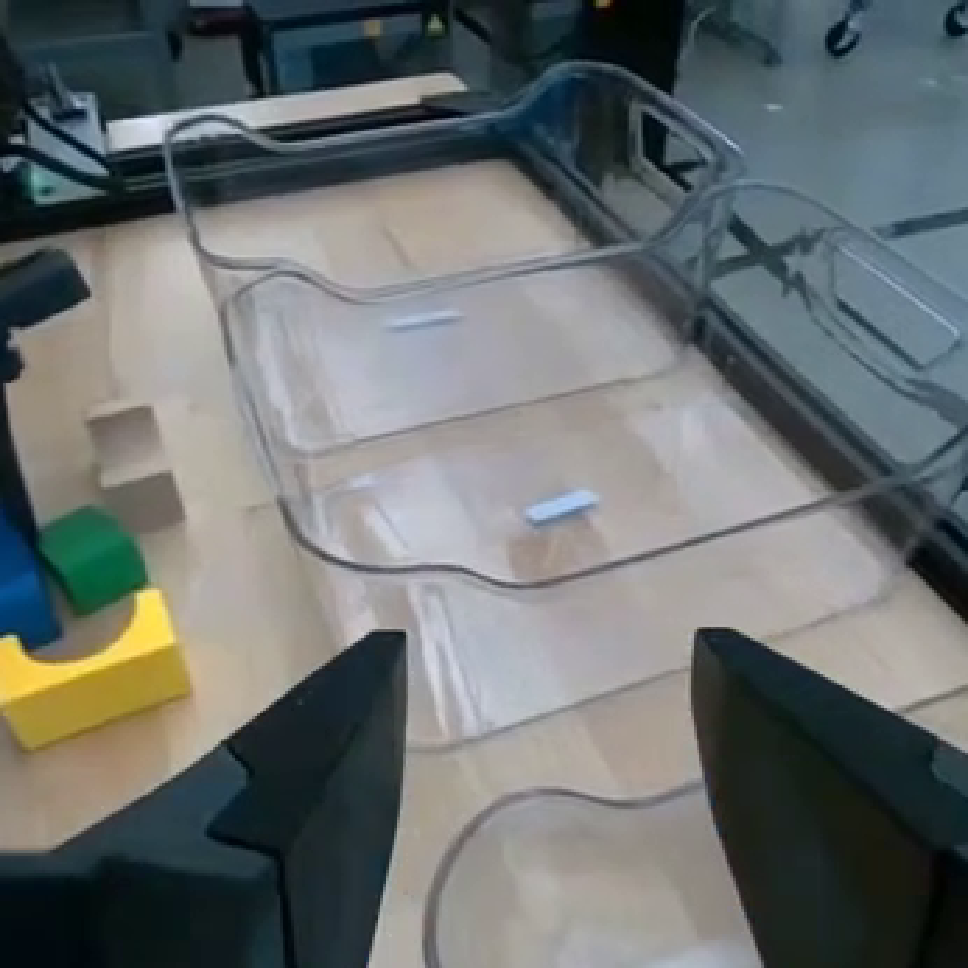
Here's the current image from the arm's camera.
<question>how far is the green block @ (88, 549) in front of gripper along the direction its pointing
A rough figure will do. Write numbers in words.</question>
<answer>Two hundred twenty-nine millimetres</answer>
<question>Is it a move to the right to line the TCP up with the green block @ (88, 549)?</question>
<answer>No</answer>
